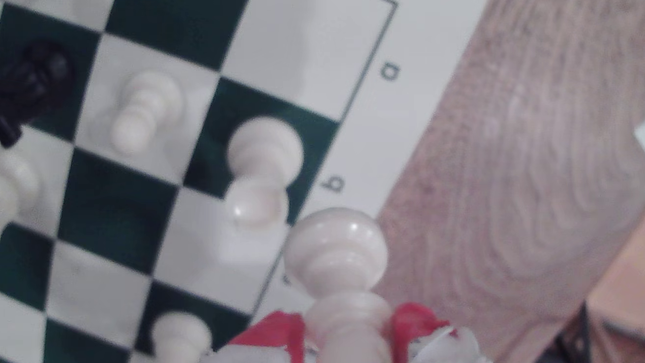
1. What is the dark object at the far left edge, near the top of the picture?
A black chess piece
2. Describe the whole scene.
A close-up, slightly blurry view looks down on a green and white chessboard with several white pieces and a dark one. The board rests on a wood-grain surface, and a gripper with red and whitish tips is at the bottom, around a white piece.
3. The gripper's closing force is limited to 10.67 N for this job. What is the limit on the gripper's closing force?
The closing force is limited to 10.67 N.
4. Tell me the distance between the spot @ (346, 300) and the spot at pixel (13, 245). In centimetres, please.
Approximately 14.1 cm.
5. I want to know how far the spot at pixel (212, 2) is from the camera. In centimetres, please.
It's 15.7 cm away.
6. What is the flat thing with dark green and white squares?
A chessboard
